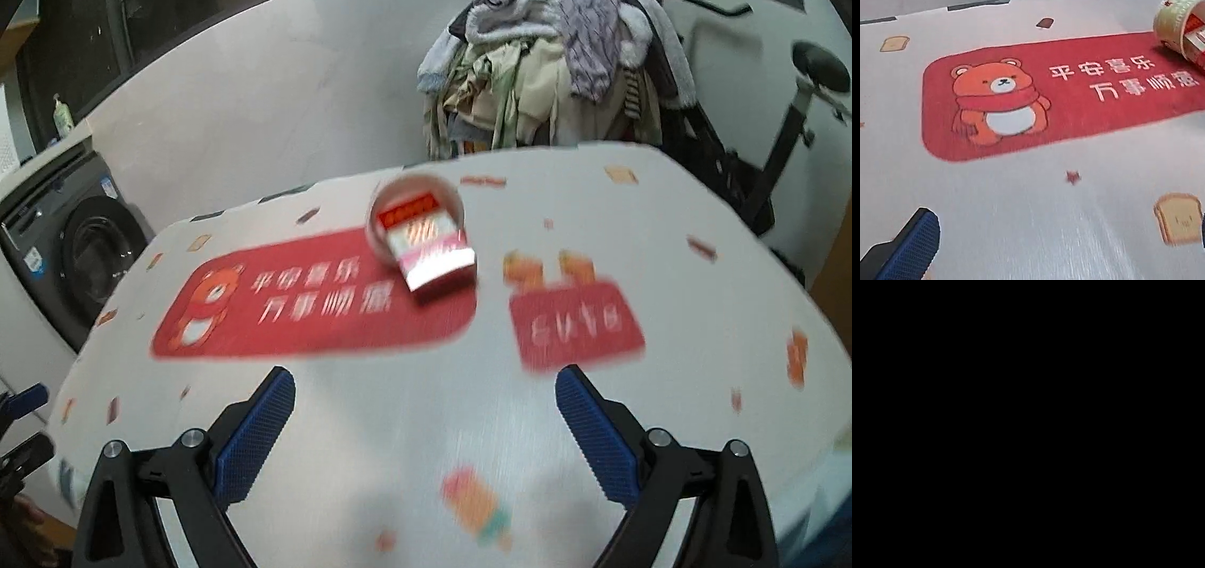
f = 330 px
### Range to pixel (1184, 223)? Answer in millimeters.
225 millimeters

### What's the distance to the white cartoon-printed table mat located at (1017, 197) from the camera position? Answer in millimeters.
250 millimeters

### So how far away from us is pixel (1129, 141) in this picture? Answer in millimeters.
288 millimeters

